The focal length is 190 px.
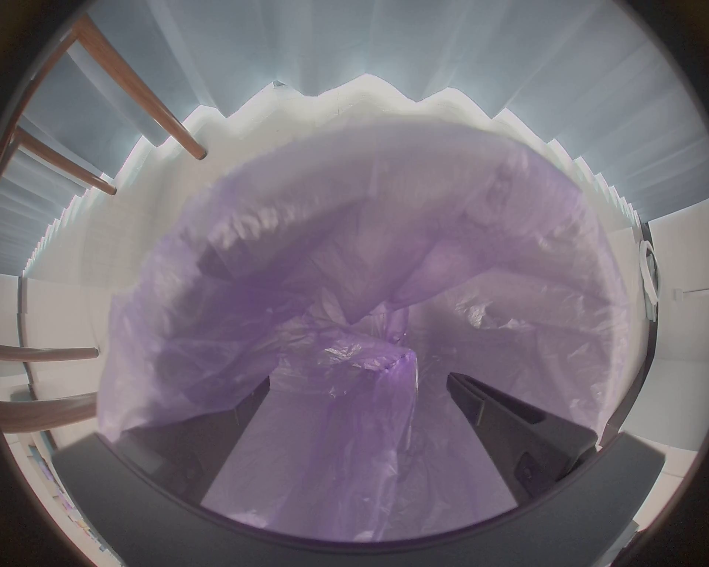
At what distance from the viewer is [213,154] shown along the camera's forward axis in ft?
0.97

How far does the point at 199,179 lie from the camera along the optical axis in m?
0.29

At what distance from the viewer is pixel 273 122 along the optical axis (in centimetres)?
31.0

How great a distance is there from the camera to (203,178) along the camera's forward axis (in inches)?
11.34

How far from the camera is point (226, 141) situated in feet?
0.98

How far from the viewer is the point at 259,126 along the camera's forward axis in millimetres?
306
